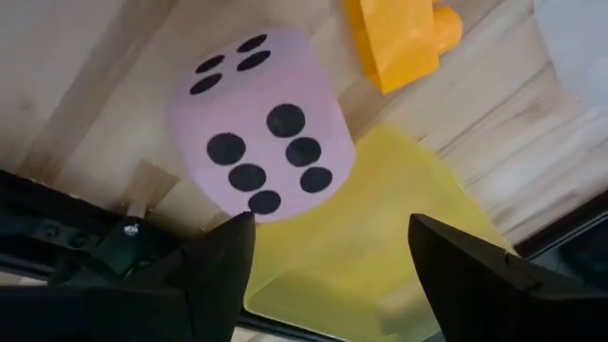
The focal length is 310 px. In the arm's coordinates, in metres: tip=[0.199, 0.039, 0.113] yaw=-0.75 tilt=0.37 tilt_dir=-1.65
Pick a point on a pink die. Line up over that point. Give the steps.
Pink die: pixel (261, 123)
Where the gripper would land: (302, 151)
Offset right in the image ≈ -0.019 m
Offset up in the image ≈ 0.017 m
Image right, in the arm's axes = (cos(yaw), sin(yaw)) = (cos(-0.75), sin(-0.75)) = (0.732, -0.682)
Image up, in the arm's axes = (-sin(yaw), cos(yaw)) = (0.682, 0.732)
Move = offset right × image right + offset up × image up = -0.019 × (0.732, -0.682) + 0.017 × (0.682, 0.732) = (-0.002, 0.025) m
New position = tip + move = (0.199, 0.039) + (-0.002, 0.025) = (0.197, 0.064) m
Distance to move = √((-0.002)² + 0.025²) = 0.025 m
Lined up before moving (within 0.02 m)? 0.025 ≥ 0.02, so no
